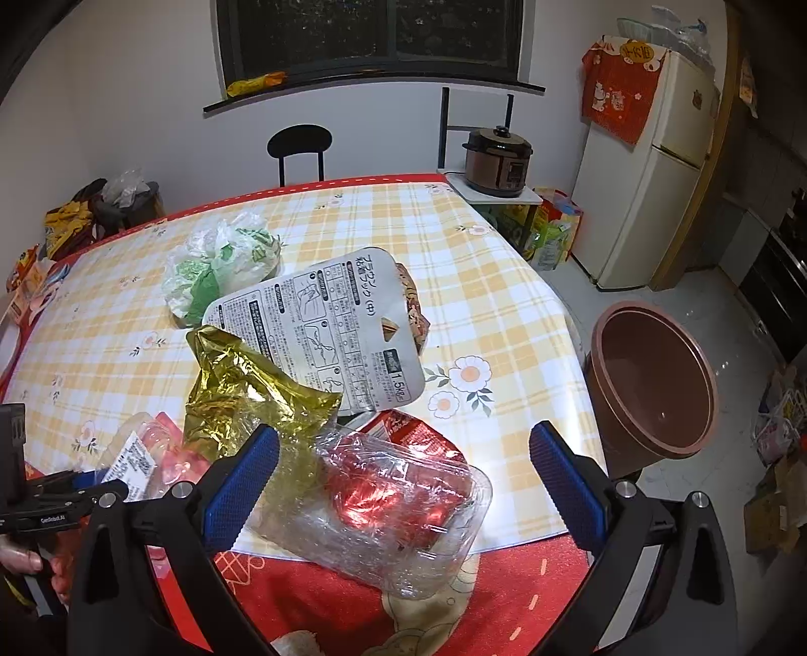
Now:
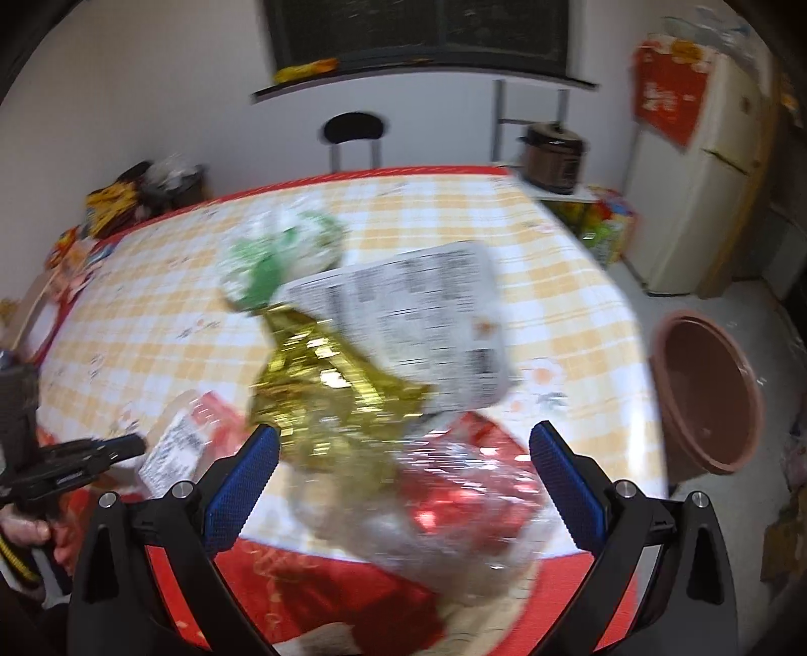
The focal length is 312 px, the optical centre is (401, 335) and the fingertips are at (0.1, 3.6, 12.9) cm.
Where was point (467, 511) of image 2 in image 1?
[396, 506]
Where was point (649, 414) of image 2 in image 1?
[583, 404]
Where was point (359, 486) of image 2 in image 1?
[288, 488]
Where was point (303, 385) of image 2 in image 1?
[230, 401]
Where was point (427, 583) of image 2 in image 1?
[364, 577]
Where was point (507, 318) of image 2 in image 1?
[435, 320]
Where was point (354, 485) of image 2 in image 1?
[283, 487]
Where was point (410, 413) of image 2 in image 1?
[325, 420]
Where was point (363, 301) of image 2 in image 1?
[282, 312]
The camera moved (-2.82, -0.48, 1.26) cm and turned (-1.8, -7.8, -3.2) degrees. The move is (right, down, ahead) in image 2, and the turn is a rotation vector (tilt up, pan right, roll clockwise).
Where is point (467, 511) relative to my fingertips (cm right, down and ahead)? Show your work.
Match in image 1: (396, 506)
Lens distortion: too large to triangulate
Depth by eye ≈ 15.6 cm
Right of the camera ≈ 3.8 cm
Down from the camera ≈ 10.1 cm
From the fingertips = (right, down, depth) − fingertips = (3.8, 10.1, 15.6) − (0.1, 3.6, 12.9) = (3.7, 6.5, 2.7) cm
Would the fingertips close on that exact spot? no
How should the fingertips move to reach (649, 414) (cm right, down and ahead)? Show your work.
Match in image 1: (583, 404)
Lens distortion: too large to triangulate
Depth by eye ≈ 19.8 cm
Right of the camera ≈ 21.3 cm
Down from the camera ≈ 6.8 cm
From the fingertips = (right, down, depth) − fingertips = (21.3, 6.8, 19.8) − (0.1, 3.6, 12.9) = (21.2, 3.2, 6.9) cm
Would the fingertips close on that exact spot? no
